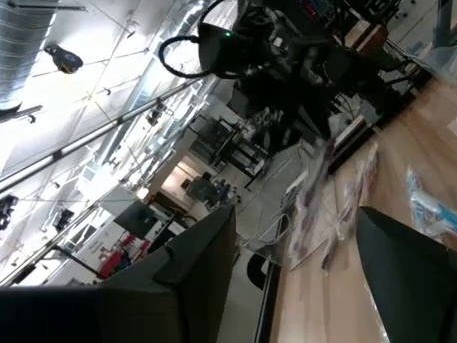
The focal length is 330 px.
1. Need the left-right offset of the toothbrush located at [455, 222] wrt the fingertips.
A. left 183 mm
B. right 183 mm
B. right 183 mm
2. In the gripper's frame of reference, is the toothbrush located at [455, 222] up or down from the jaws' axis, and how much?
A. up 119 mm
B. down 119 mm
B. down 119 mm
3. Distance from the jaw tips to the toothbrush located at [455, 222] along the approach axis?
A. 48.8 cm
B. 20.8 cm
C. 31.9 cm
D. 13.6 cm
B. 20.8 cm
